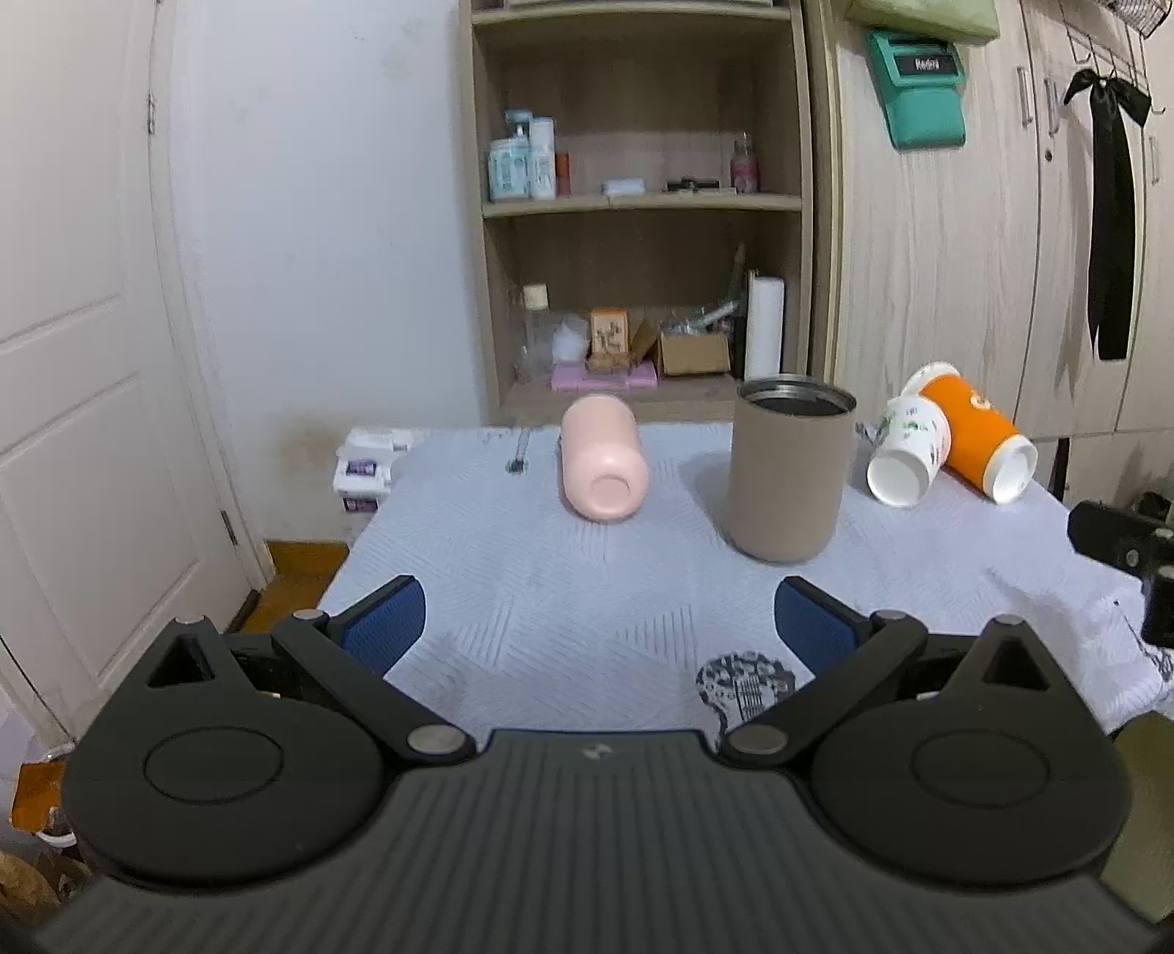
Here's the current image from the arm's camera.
Would turning the camera to the right make the white printed paper cup at 910,455 drift toward the edge of the frame?
(A) yes (B) no
Answer:
(B)
Taking x to grow rightward, would the offset dx = x_object - x_centre for the taupe cup at 792,452 be negative or positive?
(A) positive (B) negative
Answer:
(A)
